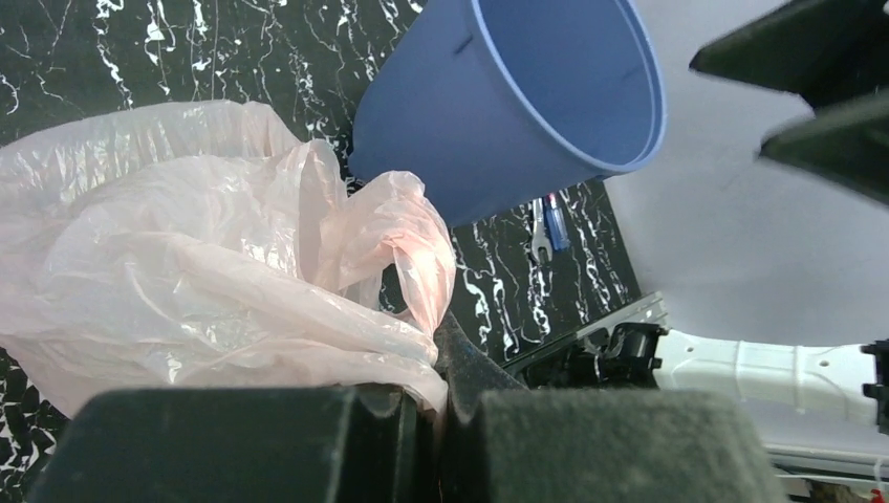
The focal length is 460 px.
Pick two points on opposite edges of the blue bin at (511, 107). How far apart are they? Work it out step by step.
Real size ~ 31.1 cm
Edges: (356, 113), (665, 113)
Apparent size = 665 - 356 = 309 px
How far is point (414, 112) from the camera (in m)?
0.403
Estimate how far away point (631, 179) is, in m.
0.834
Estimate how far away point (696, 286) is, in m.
0.788
